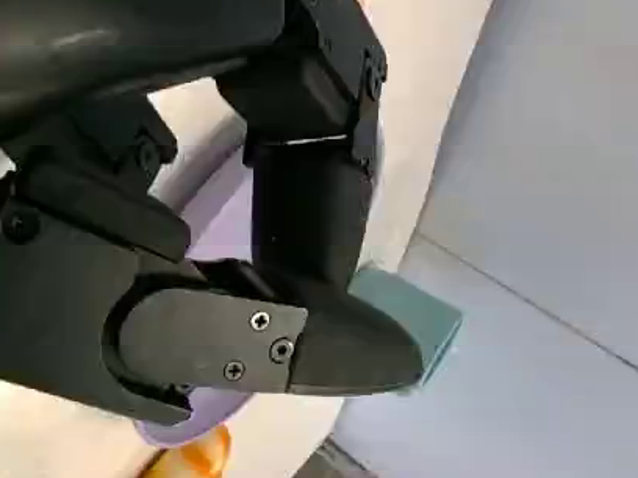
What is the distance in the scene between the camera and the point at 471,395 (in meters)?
0.618

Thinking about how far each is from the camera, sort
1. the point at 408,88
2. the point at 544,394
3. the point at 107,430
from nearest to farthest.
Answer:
1. the point at 107,430
2. the point at 408,88
3. the point at 544,394

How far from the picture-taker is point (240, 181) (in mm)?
247

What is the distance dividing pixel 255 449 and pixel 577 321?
0.292 m

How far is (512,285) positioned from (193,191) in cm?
37.9

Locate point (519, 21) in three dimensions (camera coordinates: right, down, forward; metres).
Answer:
(0.157, -0.171, 0.475)

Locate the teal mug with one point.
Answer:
[418, 321]

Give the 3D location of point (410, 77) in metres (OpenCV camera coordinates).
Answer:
(0.062, -0.111, 0.417)

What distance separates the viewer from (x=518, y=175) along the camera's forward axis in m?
0.519

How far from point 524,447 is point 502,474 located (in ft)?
0.143

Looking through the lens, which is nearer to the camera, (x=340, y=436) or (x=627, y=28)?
(x=627, y=28)

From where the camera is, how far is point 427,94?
465 millimetres

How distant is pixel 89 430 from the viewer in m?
0.293

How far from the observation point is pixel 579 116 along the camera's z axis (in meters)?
0.476

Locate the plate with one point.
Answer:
(229, 225)

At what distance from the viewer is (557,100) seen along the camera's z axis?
1.576 feet

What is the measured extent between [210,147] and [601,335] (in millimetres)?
413

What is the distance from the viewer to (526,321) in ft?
1.843

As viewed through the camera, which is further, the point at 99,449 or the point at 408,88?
the point at 408,88
